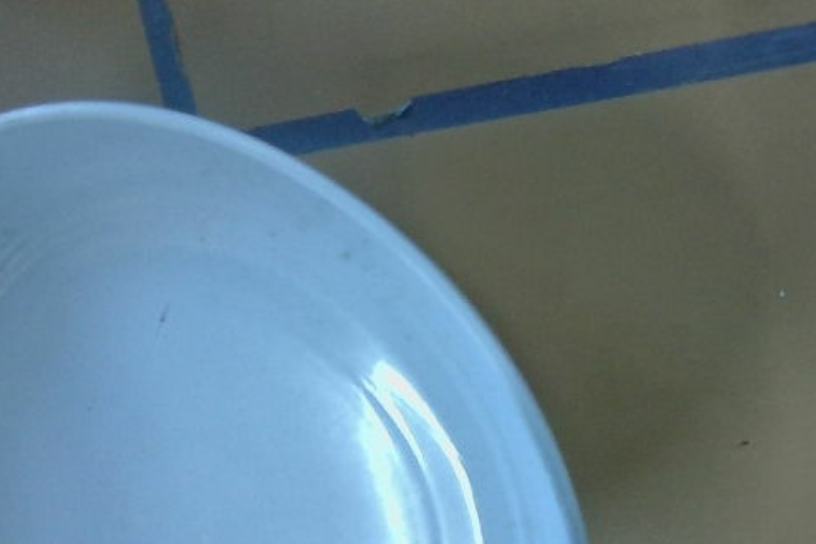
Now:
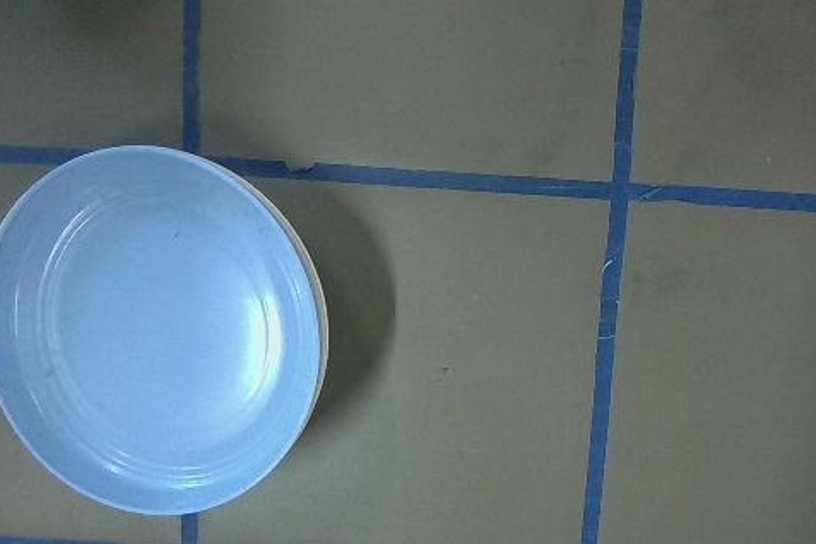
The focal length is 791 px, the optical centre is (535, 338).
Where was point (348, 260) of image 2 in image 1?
[514, 274]
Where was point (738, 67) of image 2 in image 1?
out of view
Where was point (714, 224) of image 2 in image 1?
out of view
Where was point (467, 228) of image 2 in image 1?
[744, 157]
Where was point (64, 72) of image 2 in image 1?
out of view
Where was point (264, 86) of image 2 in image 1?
out of view
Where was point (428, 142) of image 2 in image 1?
out of view
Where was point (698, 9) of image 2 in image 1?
out of view
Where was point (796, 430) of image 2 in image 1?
out of view
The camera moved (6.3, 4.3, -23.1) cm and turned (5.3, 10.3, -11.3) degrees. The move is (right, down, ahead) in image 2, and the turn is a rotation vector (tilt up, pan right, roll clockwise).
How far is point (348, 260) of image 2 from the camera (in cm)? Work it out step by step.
In image 1: (514, 274)
Lens distortion: small
Corrected for the turn = (514, 274) rotated by (-5.3, -10.3, 11.3) degrees = (377, 329)
Shift in y = 329 - 260 = 69 px
Pixels from centre = 329 - 338 = -9 px
Depth = (focal length * move down - pixels from centre * move ahead) / shift = (791 * 4.3 - (-9) * (-23.1)) / 69 = (3401.3 - 207.9) / 69 = 3193.4 / 69 = 46.3 cm
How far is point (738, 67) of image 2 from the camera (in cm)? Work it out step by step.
In image 1: out of view, so can't triangulate
Depth by eye ~ 44.1 cm
